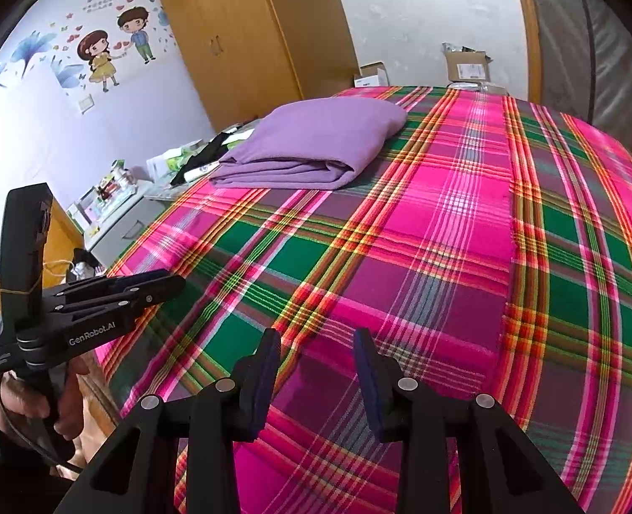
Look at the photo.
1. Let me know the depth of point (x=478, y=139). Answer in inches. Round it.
10
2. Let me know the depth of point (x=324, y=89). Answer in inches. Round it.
42
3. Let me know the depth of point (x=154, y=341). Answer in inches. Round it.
7
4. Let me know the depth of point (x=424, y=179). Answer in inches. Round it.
9
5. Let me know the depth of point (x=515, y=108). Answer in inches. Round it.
13
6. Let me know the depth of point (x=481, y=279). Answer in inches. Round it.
6
